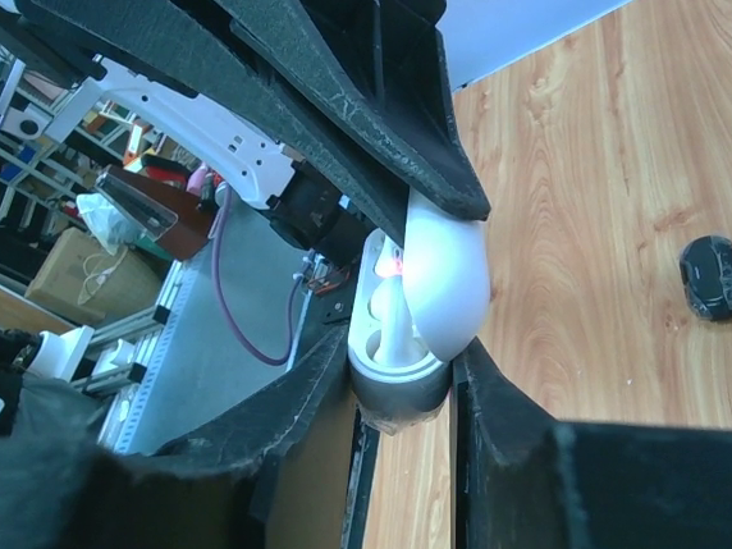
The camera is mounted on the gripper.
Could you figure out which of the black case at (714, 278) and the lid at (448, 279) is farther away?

The black case.

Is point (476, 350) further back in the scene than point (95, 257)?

Nope.

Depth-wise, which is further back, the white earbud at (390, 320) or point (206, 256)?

Point (206, 256).

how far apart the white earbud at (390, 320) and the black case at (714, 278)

About 325 millimeters.

